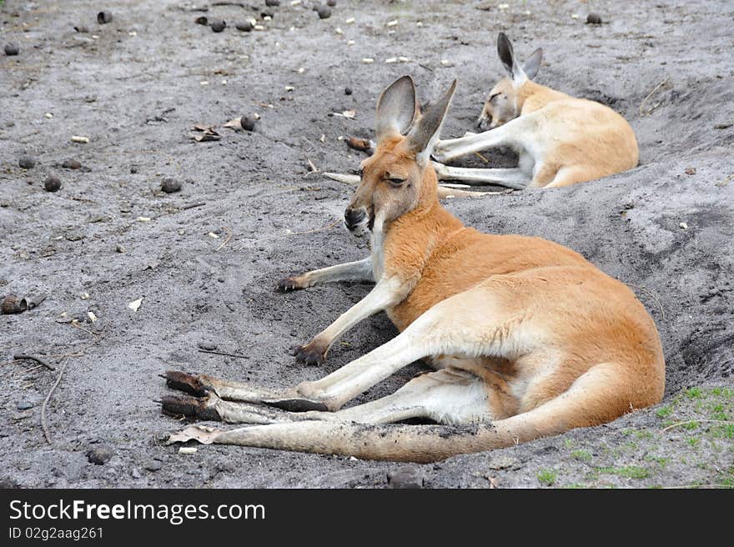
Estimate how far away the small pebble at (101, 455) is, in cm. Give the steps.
Edge pixels: (85, 455), (112, 455)
True size ≈ 10.0 cm
Size in pixels = 112 − 85 = 27 px
Focal length ≈ 1750 px
Depth = focal length × true size / size in pixels = 1750 × 10.0 / 27 = 648.1 cm
